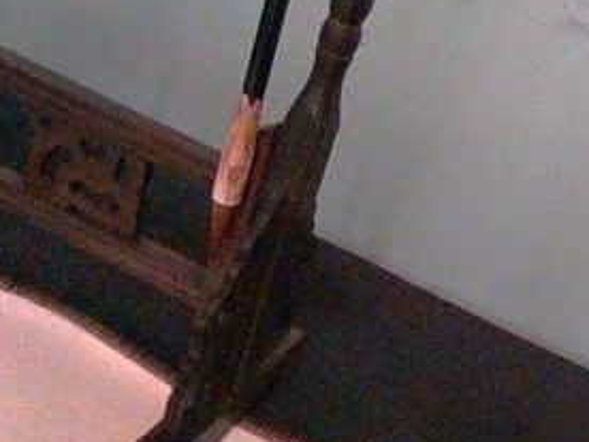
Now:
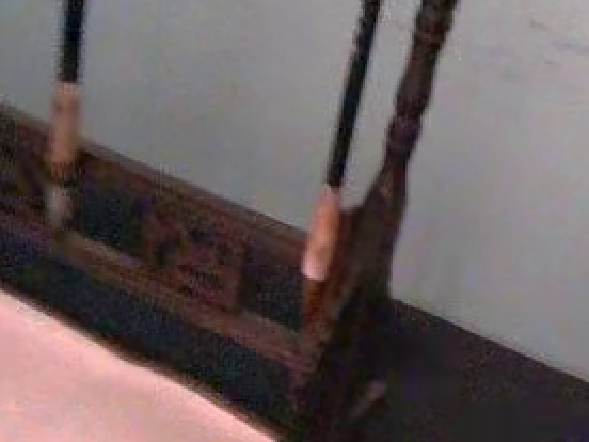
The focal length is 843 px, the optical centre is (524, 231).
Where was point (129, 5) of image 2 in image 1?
out of view
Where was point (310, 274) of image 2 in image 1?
[220, 198]
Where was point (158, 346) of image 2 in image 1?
[45, 275]
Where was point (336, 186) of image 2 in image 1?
[255, 98]
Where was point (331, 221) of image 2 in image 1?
[248, 137]
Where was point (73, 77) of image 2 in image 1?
out of view
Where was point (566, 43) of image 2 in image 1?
out of view
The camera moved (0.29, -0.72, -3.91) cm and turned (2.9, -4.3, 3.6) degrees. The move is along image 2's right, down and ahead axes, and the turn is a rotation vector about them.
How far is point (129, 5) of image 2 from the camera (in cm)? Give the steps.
In image 1: out of view, so can't triangulate
Estimated depth ≈ 52.3 cm
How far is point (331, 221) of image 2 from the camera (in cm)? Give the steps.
In image 1: (248, 137)
Lens distortion: small
With the camera's turn undone = (248, 137) rotated by (-2.9, 4.3, -3.6) degrees = (314, 197)
Shift in y = 197 - 221 = -24 px
Pixels from centre = 197 - 231 = -34 px
Depth = (focal length · move down - pixels from centre · move ahead) / shift = (843 · (-0.72) - (-34) · (-3.91)) / (-24) = (-606.96 - 132.94) / (-24) = -739.9 / (-24) = 30.8 cm
